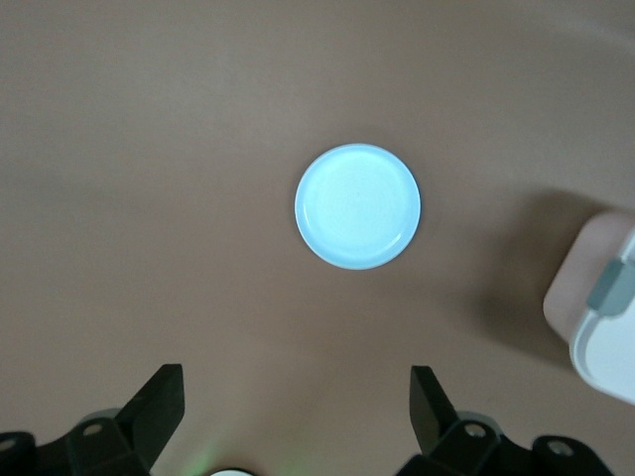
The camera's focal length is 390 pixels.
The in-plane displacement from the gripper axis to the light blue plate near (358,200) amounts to 7 cm right and 9 cm up.
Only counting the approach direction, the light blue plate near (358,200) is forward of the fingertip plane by 43 cm.
